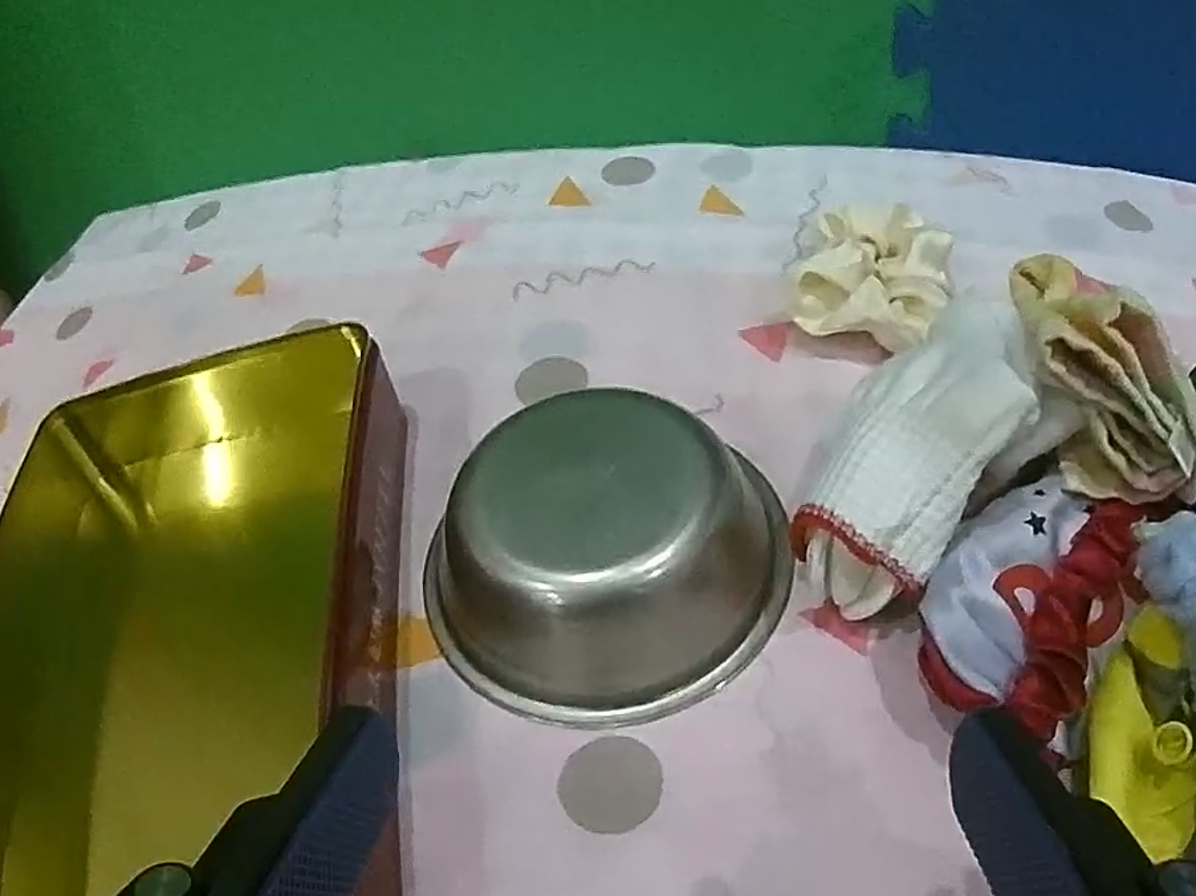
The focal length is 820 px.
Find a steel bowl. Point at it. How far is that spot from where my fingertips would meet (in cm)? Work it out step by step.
Where the fingertips would meet: pixel (674, 708), depth ~ 13.1 cm
Steel bowl: pixel (607, 550), depth ~ 23.7 cm
Ahead = object depth - fingertip depth = 23.7 - 13.1 = 10.6 cm
Right of the fingertips ~ -1.9 cm
Down from the fingertips ~ -1.9 cm
Distance = sqrt(ahead**2 + right**2 + down**2) = sqrt(10.6**2 + (-1.9)**2 + (-1.9)**2) = 10.9 cm
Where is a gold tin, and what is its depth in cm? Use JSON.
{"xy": [150, 602], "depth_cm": 28.1}
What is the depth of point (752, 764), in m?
0.231
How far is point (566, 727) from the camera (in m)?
0.244
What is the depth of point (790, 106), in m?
0.449
